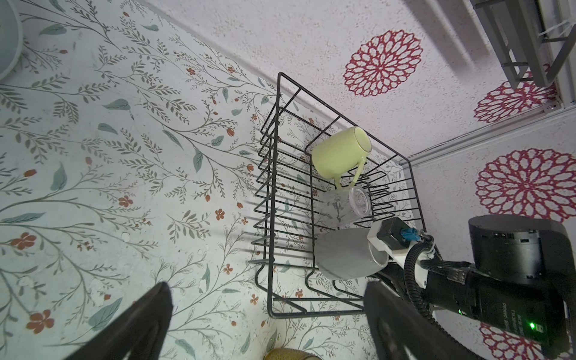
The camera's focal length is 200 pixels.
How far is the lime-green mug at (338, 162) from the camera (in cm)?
39.7
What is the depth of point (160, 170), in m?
0.291
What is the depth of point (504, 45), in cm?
34.6
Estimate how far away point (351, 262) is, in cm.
32.1
